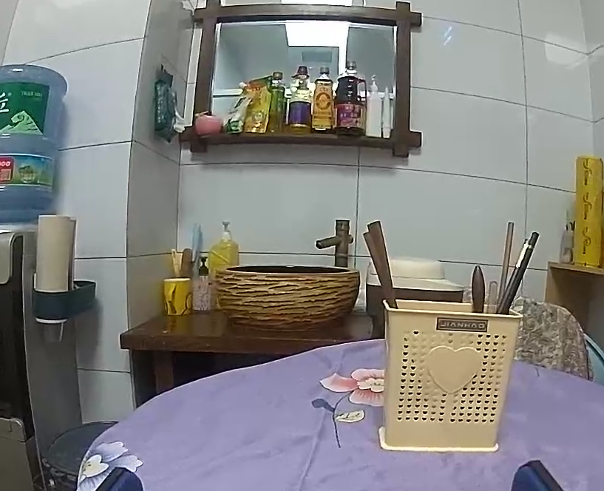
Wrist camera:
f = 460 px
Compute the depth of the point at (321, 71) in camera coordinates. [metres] 1.44
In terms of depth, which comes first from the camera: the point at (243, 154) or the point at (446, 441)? point at (446, 441)
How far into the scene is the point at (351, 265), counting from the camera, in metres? 1.48
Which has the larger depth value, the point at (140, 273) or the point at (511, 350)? point at (140, 273)
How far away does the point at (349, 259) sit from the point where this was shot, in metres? 1.48
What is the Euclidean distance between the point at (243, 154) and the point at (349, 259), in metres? 0.50
